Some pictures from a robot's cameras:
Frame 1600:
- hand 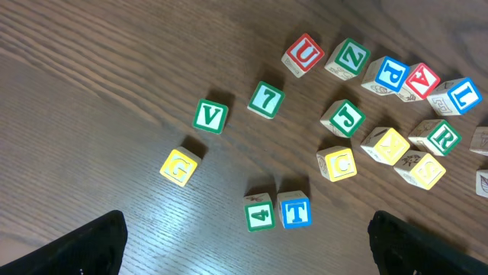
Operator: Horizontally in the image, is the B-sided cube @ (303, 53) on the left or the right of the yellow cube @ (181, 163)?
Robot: Right
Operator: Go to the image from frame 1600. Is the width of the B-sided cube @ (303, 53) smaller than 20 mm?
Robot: No
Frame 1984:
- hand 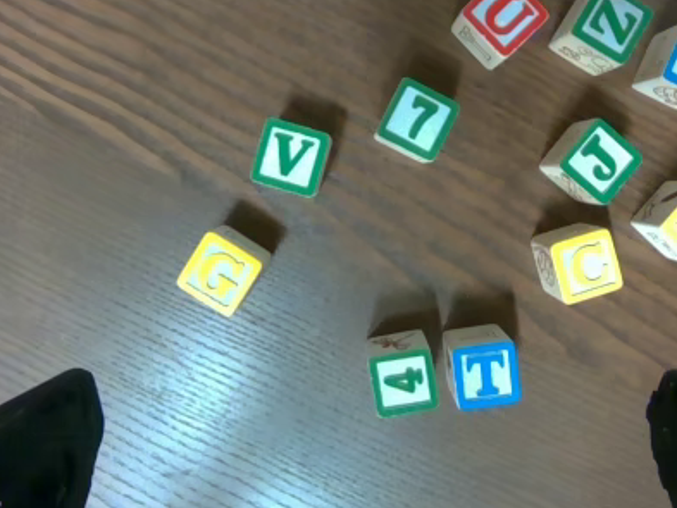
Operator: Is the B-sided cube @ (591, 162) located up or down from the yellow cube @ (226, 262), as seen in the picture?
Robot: Up
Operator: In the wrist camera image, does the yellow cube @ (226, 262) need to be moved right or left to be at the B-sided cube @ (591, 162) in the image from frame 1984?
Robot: Right
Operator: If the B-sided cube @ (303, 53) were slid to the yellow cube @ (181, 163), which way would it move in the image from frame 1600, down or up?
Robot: Down
